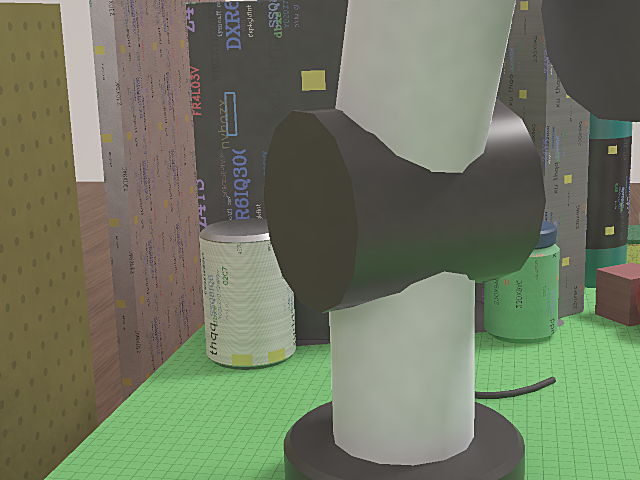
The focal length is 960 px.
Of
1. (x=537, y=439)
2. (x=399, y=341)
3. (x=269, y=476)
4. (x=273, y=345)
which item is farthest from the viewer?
(x=273, y=345)

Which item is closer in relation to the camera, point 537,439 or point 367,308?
point 367,308

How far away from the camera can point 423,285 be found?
49.8 cm

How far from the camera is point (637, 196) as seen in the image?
4921mm

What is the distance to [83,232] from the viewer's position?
14.761ft

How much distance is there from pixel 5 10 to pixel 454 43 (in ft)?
2.56

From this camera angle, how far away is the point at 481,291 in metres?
0.92

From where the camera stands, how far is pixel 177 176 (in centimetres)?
216.2

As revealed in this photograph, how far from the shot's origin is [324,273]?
49.2 centimetres

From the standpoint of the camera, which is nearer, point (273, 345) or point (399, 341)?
point (399, 341)

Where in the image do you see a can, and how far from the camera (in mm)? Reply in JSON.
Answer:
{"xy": [245, 297], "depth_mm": 748}

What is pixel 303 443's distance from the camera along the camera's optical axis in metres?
0.55

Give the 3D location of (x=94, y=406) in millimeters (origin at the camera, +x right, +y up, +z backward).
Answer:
(-313, -231, -1325)

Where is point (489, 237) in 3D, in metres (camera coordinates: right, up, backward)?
(0.088, 0.001, -0.498)

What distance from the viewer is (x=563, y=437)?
2.056ft

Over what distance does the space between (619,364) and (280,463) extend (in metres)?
0.30

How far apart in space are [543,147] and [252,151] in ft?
0.82

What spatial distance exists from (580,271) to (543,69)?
190 millimetres
